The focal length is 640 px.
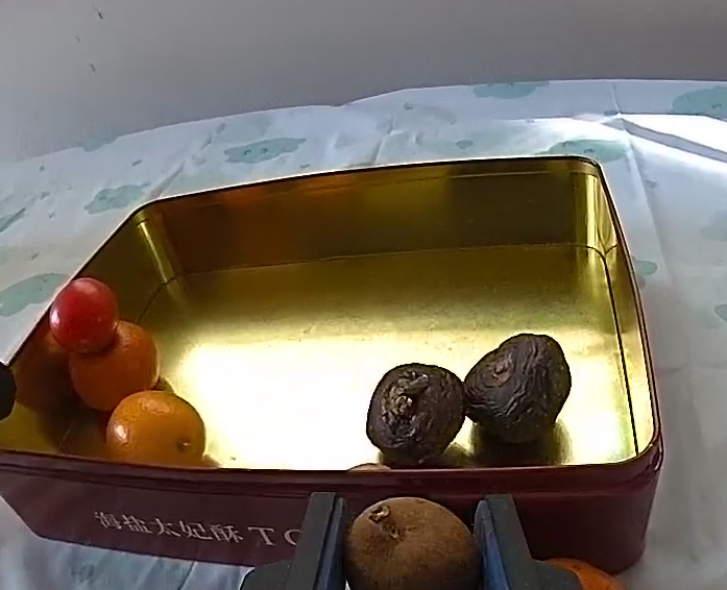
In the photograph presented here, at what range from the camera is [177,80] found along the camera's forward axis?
71.8 cm

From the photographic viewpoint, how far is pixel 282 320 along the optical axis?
30.0cm

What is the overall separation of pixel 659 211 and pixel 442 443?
0.20 metres

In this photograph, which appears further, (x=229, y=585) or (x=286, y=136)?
(x=286, y=136)

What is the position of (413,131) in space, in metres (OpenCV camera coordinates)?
(0.035, -0.119, 0.455)

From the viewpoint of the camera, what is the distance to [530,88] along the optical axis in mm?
479

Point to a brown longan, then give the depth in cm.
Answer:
(413, 559), 9.7 cm

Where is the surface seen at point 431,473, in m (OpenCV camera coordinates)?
(0.016, 0.043, 0.151)

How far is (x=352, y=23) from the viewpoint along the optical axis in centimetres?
62.7

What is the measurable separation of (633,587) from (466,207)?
7.51 inches

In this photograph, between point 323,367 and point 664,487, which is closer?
point 664,487

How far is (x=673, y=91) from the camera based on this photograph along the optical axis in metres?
0.44

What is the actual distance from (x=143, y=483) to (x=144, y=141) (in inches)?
18.93

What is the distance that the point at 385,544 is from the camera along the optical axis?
0.326 ft

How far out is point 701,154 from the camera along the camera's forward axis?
0.36 m

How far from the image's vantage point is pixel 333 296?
1.008 feet

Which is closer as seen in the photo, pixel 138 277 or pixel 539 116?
pixel 138 277

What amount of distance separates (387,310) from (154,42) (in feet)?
1.88
